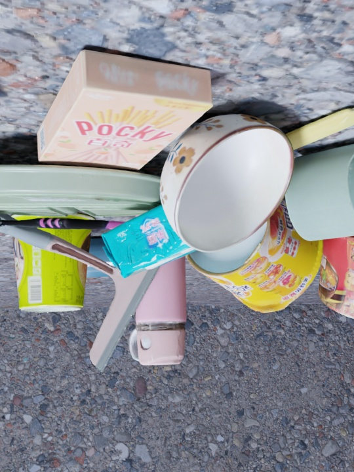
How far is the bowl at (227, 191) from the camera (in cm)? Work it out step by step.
Opposite edges: (223, 114), (223, 248)
True size across the view ~ 10.7 cm
Size in the image = 248 - 114 = 134 px
Focal length ~ 600 px
Depth = focal length * true size / size in the image = 600 * 10.7 / 134 = 47.9 cm
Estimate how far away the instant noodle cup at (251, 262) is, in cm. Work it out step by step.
Opposite edges: (186, 258), (322, 241)
True size across the view ~ 15.2 cm
Size in the image = sqrt((322 - 186)**2 + (258 - 241)**2) = 137 px
Depth = focal length * true size / size in the image = 600 * 15.2 / 137 = 66.6 cm
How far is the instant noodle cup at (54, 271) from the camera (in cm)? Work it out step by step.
Opposite edges: (51, 229), (51, 311)
True size across the view ~ 11.0 cm
Size in the image = 311 - 229 = 82 px
Depth = focal length * true size / size in the image = 600 * 11.0 / 82 = 80.5 cm
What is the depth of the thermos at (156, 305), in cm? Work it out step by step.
Opposite edges: (169, 261), (165, 365)
True size across the view ~ 13.7 cm
Size in the image = sqrt((169 - 165)**2 + (365 - 261)**2) = 104 px
Depth = focal length * true size / size in the image = 600 * 13.7 / 104 = 79.0 cm
